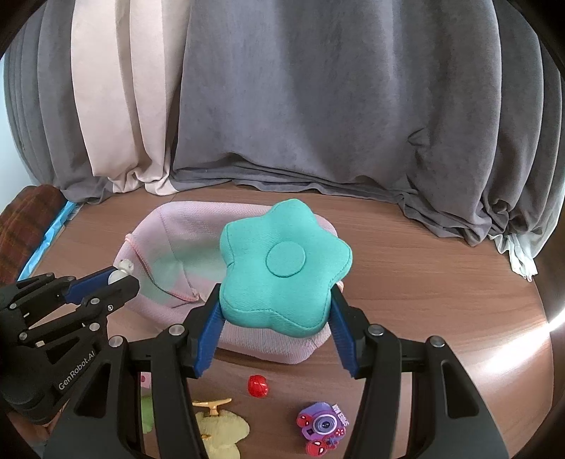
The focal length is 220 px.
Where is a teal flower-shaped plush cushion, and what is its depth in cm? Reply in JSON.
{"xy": [285, 263], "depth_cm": 10.9}
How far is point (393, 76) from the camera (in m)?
0.230
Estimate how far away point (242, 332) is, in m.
0.147
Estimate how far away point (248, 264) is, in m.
0.110
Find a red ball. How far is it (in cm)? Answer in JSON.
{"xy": [257, 388], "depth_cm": 17.6}
